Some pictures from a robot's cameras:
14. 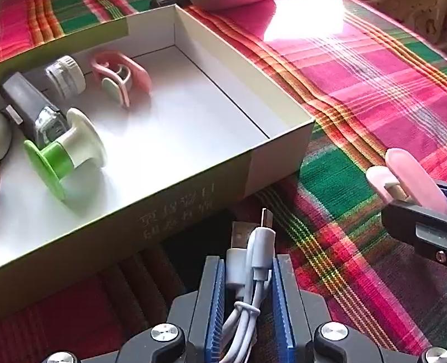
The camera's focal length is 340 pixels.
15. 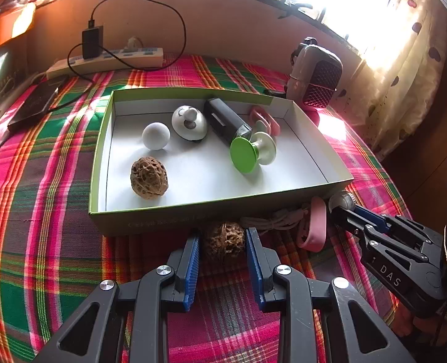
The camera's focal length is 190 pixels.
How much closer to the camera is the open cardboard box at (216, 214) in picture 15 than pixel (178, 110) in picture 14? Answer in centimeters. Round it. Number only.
7
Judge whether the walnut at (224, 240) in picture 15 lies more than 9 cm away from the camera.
Yes.
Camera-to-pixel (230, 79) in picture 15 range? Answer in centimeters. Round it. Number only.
34
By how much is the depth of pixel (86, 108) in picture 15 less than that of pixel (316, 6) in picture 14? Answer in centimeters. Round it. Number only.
14
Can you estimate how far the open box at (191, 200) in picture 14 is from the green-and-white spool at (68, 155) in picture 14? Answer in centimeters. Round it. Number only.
6
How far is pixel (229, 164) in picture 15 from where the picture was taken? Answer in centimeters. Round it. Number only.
18
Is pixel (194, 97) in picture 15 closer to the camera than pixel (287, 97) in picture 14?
No.
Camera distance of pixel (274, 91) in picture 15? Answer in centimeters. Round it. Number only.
34
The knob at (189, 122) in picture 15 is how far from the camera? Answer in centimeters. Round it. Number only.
18
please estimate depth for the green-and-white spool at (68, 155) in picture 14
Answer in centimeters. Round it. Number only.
15
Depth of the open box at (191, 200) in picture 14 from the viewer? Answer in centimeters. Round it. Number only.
13
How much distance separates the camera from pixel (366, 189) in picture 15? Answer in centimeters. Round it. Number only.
23
